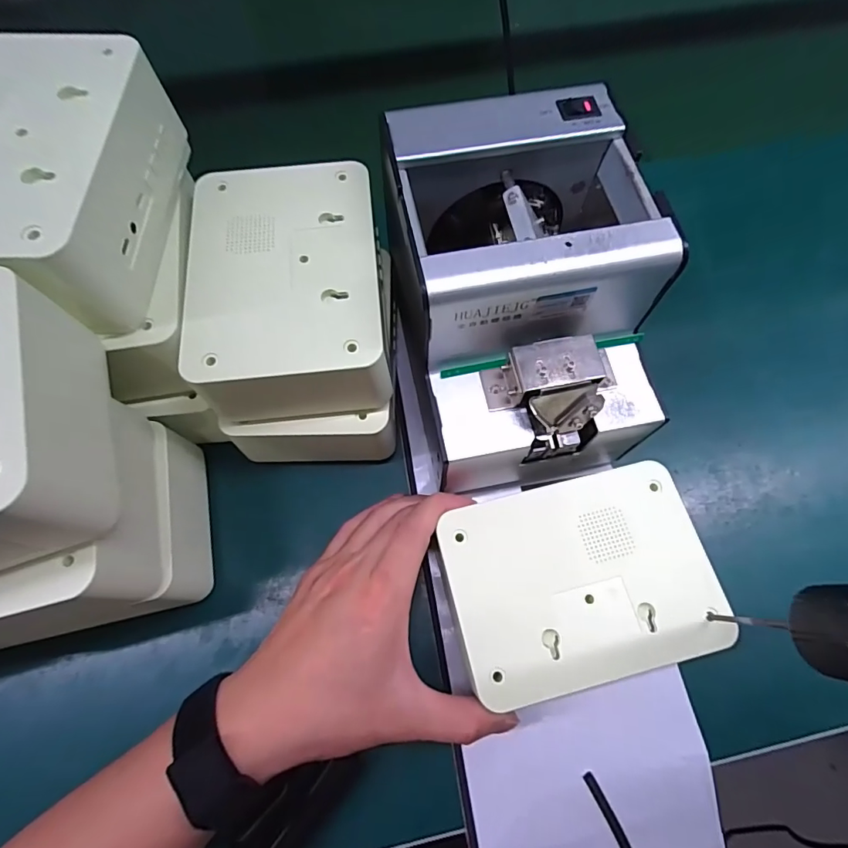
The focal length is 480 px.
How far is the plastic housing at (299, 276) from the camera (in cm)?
28.1
